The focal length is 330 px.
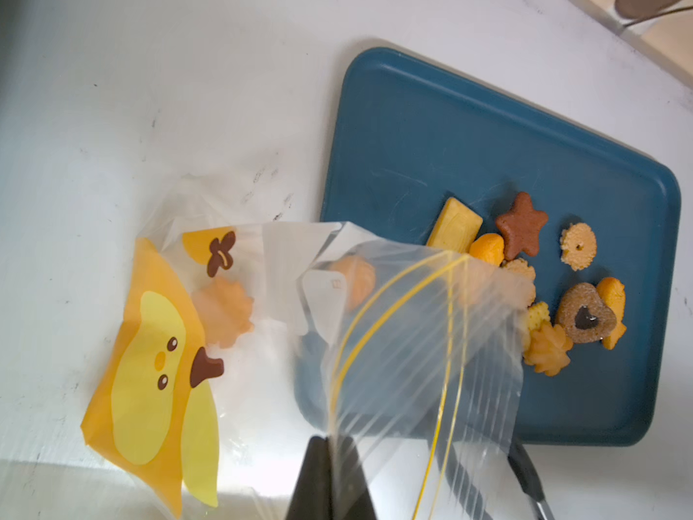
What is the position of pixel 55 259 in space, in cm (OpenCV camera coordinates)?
(-17.4, 0.0, 18.8)

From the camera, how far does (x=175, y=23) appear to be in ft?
0.688

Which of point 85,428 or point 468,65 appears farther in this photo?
point 468,65

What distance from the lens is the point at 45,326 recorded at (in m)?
0.186

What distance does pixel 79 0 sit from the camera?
192mm

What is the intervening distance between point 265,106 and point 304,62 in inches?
1.70

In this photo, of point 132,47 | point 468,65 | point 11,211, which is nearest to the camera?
point 11,211

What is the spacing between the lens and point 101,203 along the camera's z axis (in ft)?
0.642

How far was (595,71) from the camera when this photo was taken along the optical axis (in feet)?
1.085

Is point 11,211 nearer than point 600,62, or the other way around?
point 11,211

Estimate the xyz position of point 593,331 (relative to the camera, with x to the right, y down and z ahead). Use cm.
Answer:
(21.7, 5.9, 29.8)

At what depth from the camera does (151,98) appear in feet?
0.672

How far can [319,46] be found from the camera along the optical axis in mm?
241

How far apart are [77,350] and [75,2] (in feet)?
0.642

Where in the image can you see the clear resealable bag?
(398, 340)

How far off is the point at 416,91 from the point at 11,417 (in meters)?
0.339

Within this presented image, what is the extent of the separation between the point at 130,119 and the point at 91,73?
0.032 metres

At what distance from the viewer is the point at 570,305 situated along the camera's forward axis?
29.7cm
